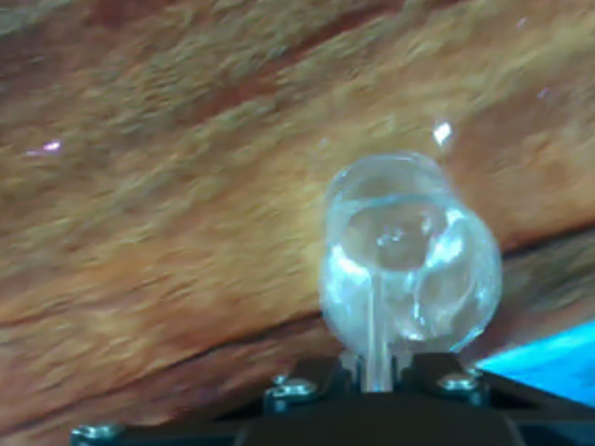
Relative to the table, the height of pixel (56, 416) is 0 mm.
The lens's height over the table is 525 mm.
